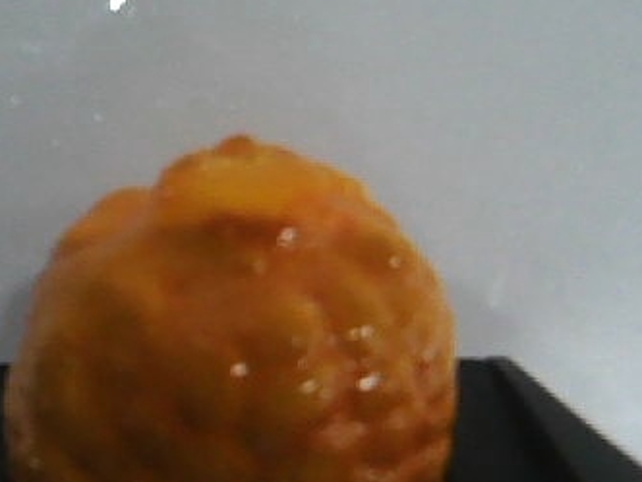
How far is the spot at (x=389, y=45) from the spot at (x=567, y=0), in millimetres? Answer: Just about 20 millimetres.
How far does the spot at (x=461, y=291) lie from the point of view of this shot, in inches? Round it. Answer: Roughly 5 inches from the viewpoint.
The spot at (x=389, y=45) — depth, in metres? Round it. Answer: I'd say 0.11 metres.
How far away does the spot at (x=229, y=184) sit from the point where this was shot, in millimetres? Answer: 84 millimetres.
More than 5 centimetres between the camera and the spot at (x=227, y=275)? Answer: yes
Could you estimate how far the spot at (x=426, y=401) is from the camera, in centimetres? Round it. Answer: The depth is 9 centimetres.
